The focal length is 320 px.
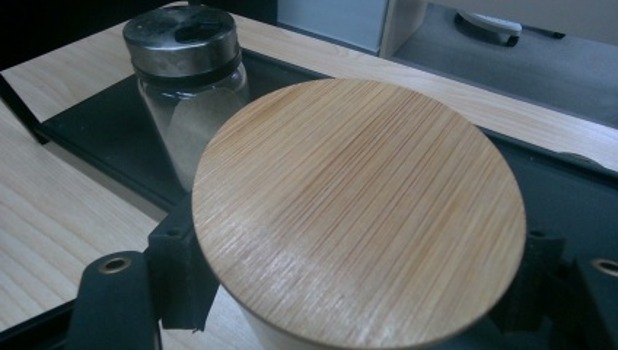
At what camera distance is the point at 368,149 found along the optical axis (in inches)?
3.24

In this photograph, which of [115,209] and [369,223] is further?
[115,209]

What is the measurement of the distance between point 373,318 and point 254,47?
371 millimetres

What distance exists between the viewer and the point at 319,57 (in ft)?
1.178

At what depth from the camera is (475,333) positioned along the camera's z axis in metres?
0.157

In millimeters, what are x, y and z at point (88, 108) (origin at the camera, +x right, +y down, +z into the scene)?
(-191, -58, 273)

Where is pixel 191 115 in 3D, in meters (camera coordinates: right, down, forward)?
(-0.061, -0.031, 0.164)

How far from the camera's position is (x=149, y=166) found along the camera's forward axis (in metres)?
0.228

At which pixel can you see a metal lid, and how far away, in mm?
(185, 72), 147 mm

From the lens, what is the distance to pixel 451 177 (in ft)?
0.251

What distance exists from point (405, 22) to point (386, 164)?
197.5 cm

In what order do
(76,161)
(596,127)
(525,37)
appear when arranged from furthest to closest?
(525,37)
(596,127)
(76,161)

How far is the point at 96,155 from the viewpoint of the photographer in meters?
0.235

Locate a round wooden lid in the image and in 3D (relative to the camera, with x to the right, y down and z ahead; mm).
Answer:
[357,212], at (11, 8, 70)

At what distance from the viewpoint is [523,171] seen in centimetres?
23.4

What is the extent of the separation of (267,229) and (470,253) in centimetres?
4.2

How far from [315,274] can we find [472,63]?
202.0 cm

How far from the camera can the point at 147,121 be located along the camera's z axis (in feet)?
0.868

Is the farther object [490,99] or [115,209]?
[490,99]
